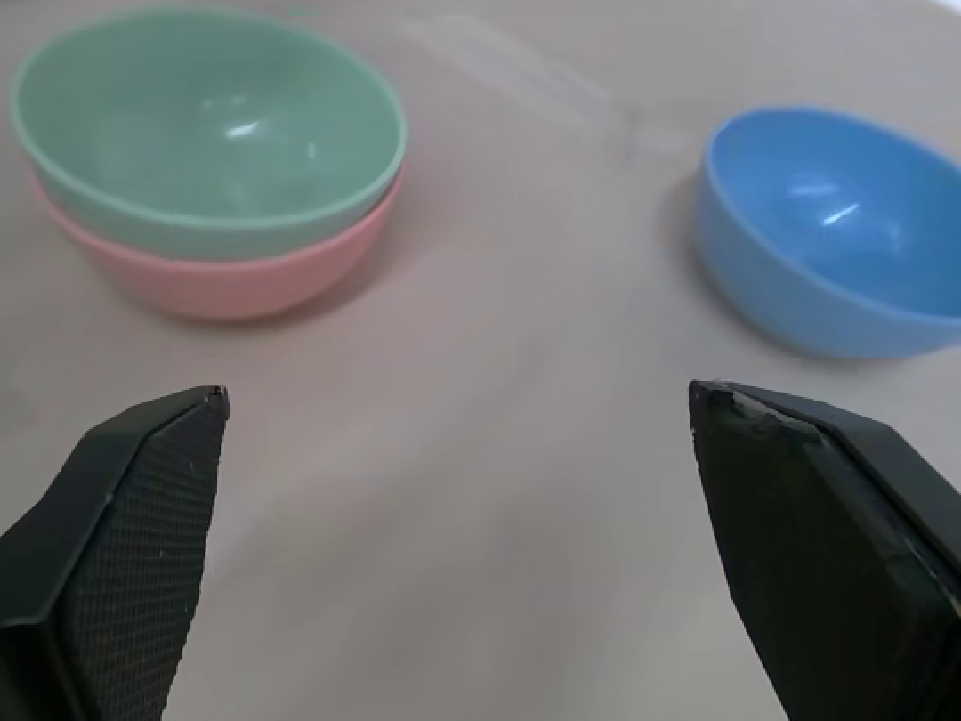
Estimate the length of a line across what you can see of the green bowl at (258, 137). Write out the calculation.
Physical size ~ 13.0 cm
Edge pixels: (17, 126), (405, 144)
Size in the image = sqrt((405 - 17)**2 + (144 - 126)**2) = 388 px
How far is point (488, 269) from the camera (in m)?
0.310
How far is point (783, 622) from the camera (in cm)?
7.4
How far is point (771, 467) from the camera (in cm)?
7.7
